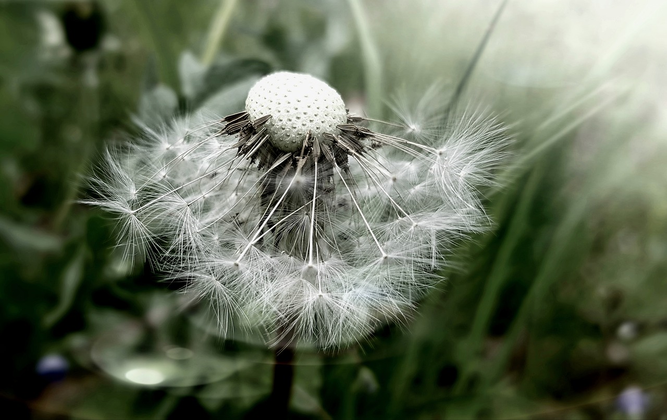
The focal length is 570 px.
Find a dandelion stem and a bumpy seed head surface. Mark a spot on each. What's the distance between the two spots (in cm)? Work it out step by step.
Dandelion stem: at (282, 379), depth ≈ 7.1 cm
Bumpy seed head surface: at (295, 107), depth ≈ 5.9 cm
Offset in the image plane ≈ 3.2 cm
Depth offset = 7.1 - 5.9 = 1.2 cm
Distance = √(offset in the image plane² + depth offset²) = √(3.2² + 1.2²) = 3.4 cm
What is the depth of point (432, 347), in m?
0.106
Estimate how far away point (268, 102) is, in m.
0.059
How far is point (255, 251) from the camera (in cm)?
6.4
